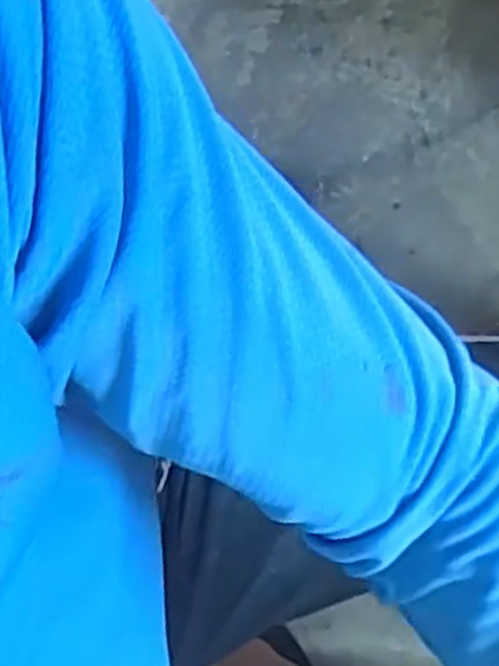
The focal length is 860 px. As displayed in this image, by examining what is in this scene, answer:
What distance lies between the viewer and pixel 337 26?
3.767 feet

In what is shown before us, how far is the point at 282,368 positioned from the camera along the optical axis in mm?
233

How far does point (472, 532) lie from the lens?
0.29 metres

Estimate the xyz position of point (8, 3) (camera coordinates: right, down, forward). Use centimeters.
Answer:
(-4.7, -6.4, 16.3)

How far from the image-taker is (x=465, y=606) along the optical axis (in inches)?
11.71

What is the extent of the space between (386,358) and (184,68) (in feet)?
0.35

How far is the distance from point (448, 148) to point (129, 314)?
97.2cm

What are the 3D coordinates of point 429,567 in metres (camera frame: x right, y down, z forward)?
(0.062, 0.079, 0.299)

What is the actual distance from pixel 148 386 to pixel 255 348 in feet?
0.10

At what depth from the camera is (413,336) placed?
27.6cm

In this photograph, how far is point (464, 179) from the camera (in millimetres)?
1086

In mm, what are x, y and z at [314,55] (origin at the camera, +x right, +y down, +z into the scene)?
(89, -384, 1148)

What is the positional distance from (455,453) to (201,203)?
4.70 inches

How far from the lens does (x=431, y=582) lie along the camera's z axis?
0.30 m

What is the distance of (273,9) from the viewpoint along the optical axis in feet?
3.83

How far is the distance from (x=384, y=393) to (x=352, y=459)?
0.02m

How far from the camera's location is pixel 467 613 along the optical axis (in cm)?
29.8
